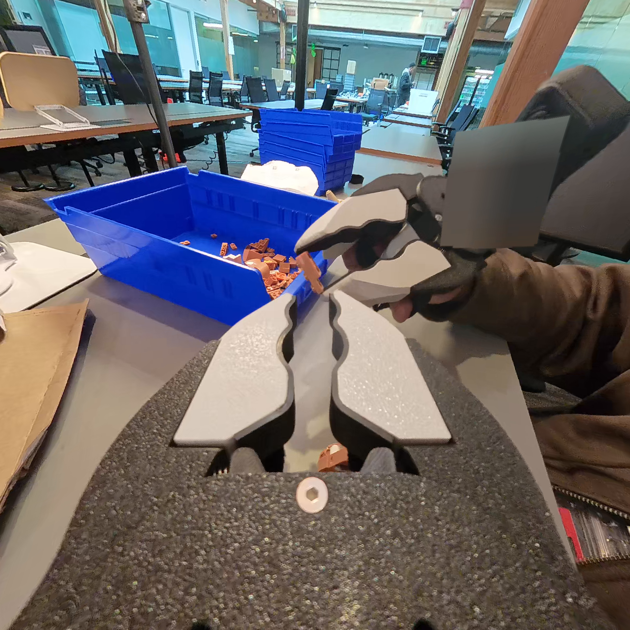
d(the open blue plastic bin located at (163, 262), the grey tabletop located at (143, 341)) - 0.089 m
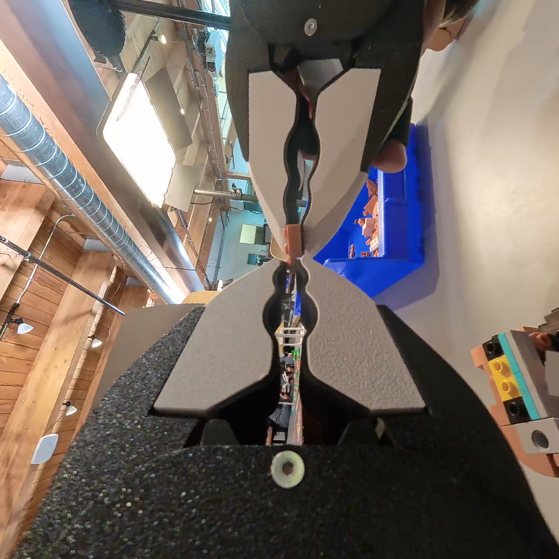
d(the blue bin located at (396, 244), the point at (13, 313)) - 3.588 m
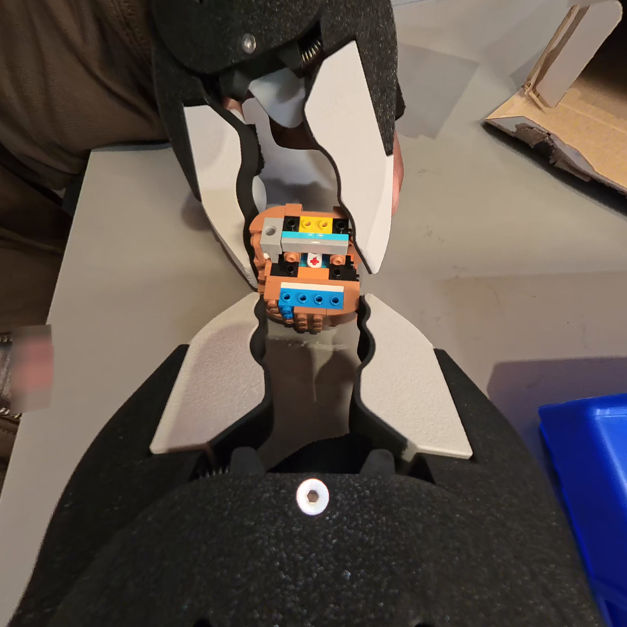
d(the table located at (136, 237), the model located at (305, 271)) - 0.142 m
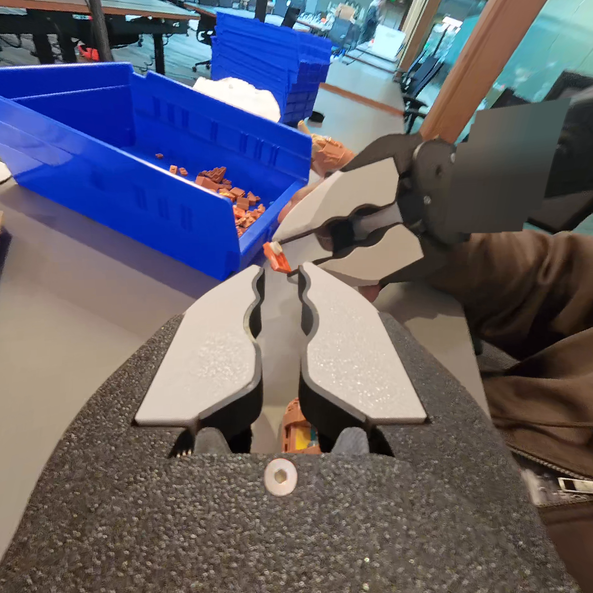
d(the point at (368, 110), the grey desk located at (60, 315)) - 1.629 m
